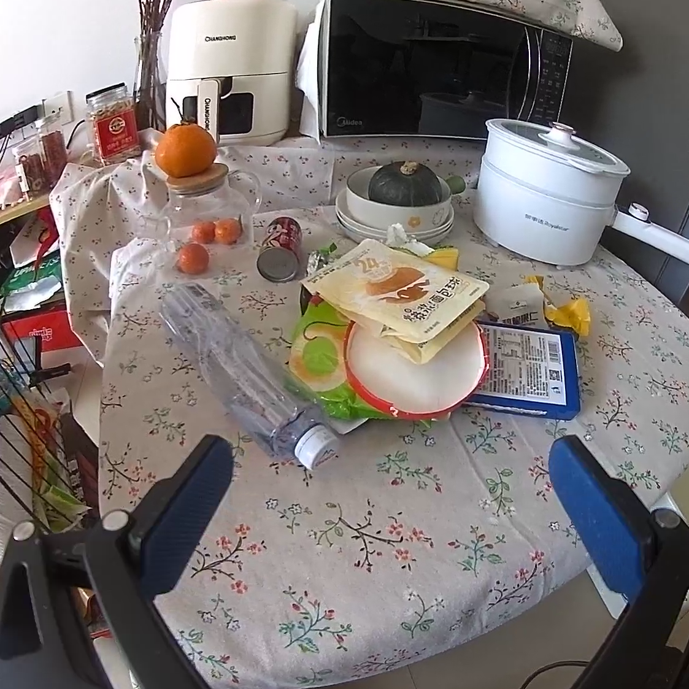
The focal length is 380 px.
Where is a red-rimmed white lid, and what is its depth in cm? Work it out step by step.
Location: (400, 388)
Opposite edges: (346, 371), (487, 370)
Apparent size = √((487 - 346)² + (371 - 370)²) = 141 px
True size ≈ 11.1 cm
Depth = focal length · true size / apparent size = 380 · 11.1 / 141 = 29.9 cm
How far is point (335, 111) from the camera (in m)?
0.50
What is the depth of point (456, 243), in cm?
55.0
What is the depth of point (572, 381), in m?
0.33
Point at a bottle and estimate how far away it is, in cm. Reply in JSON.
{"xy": [257, 391], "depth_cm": 26.5}
